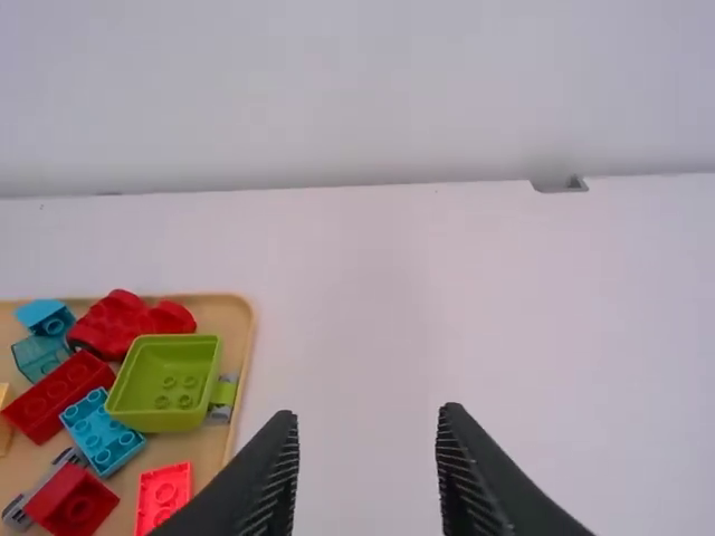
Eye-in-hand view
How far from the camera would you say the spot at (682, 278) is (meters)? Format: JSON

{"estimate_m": 0.418}

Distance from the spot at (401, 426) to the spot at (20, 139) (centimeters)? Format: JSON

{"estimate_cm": 55.2}

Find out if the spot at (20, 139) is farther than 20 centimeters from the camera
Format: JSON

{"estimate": true}

